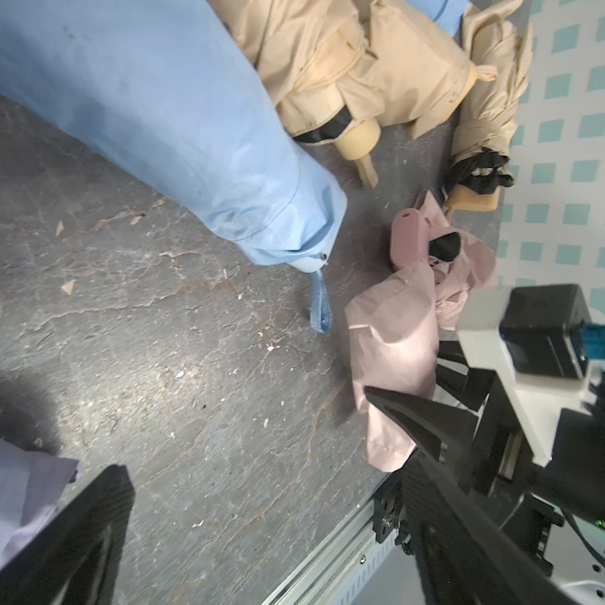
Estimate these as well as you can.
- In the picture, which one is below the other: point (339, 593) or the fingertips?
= point (339, 593)
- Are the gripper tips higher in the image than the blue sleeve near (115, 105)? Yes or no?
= no
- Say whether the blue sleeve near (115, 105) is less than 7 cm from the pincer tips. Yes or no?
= no
